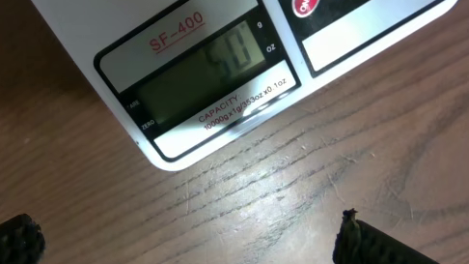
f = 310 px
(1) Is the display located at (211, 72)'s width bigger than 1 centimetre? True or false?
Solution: True
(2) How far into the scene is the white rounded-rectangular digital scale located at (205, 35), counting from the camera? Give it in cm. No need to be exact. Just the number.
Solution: 12
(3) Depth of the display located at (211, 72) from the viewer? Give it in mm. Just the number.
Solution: 128
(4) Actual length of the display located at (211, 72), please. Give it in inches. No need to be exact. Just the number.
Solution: 2
